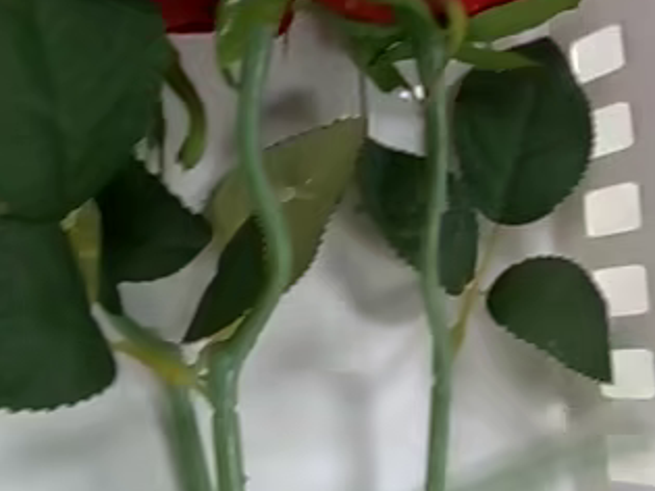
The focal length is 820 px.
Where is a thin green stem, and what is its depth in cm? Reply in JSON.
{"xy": [431, 261], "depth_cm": 20.3}
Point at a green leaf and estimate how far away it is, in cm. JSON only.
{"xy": [564, 311], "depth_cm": 22.9}
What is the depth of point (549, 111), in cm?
24.2
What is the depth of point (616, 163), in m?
0.250
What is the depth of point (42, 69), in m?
0.129
